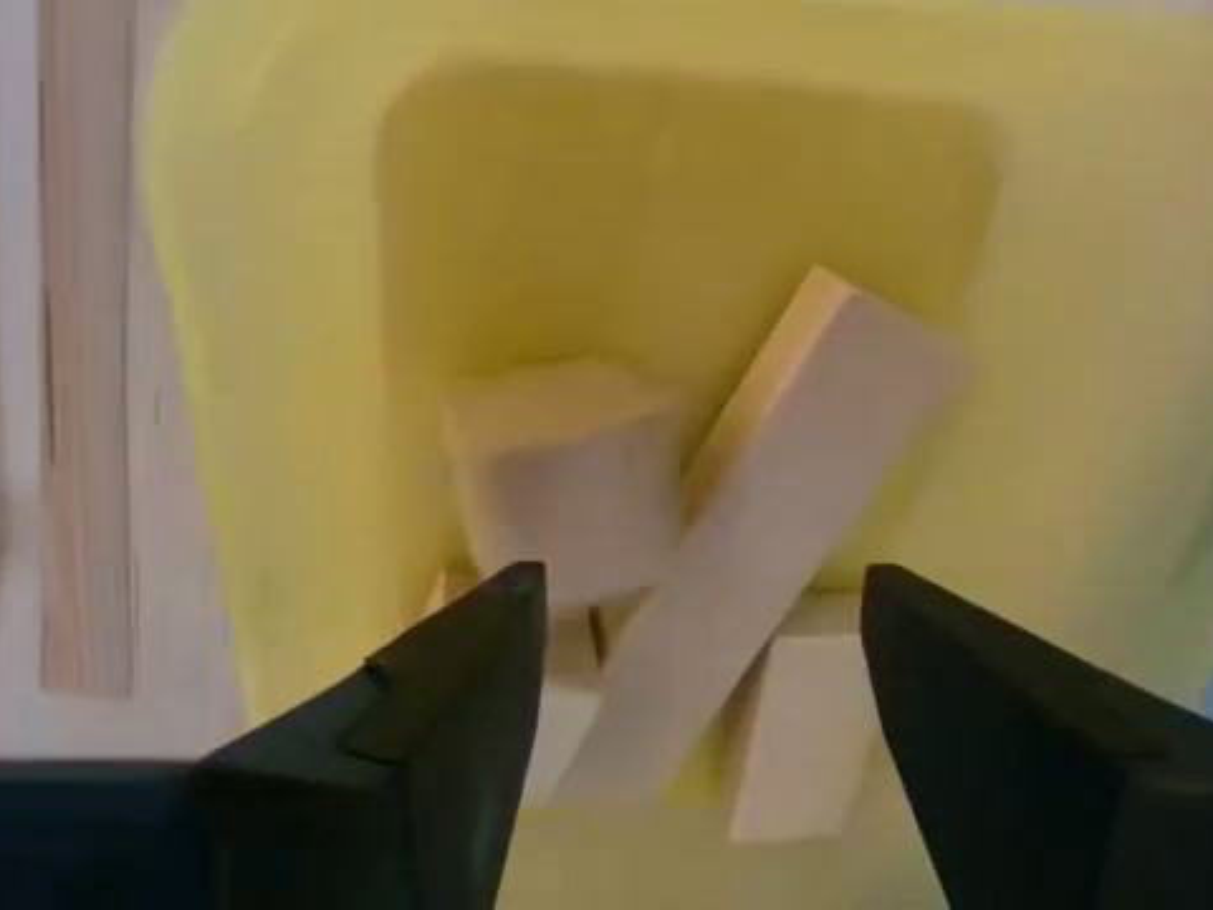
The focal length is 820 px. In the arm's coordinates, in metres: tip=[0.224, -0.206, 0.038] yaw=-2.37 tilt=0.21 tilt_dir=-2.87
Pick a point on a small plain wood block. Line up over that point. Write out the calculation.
Small plain wood block: at (809, 724)
Where the gripper would land: (672, 500)
Offset right in the image ≈ 0.032 m
Offset up in the image ≈ -0.062 m
Image right, in the arm's axes = (cos(yaw), sin(yaw)) = (cos(-2.37), sin(-2.37)) = (-0.717, -0.697)
Image up, in the arm's axes = (-sin(yaw), cos(yaw)) = (0.697, -0.717)
Move = offset right · image right + offset up · image up = 0.032 · (-0.717, -0.697) + (-0.062) · (0.697, -0.717) = (-0.066, 0.022) m
Target = tip + move = (0.224, -0.206) + (-0.066, 0.022) = (0.158, -0.184) m
Distance to move = √((-0.066)² + 0.022²) = 0.070 m
Lined up before the move (within 0.02 m)? 0.070 ≥ 0.02, so no
